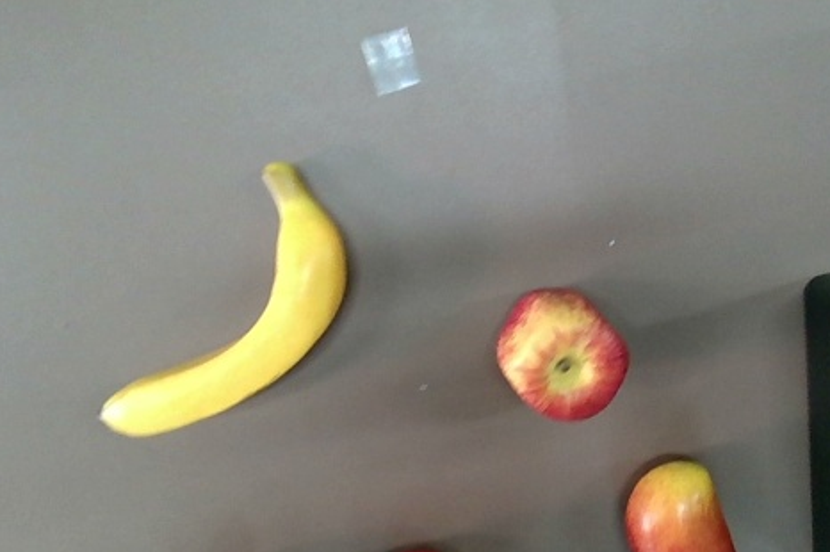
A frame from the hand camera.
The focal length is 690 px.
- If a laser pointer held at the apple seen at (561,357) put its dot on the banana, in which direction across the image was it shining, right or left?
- left
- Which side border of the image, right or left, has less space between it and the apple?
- right
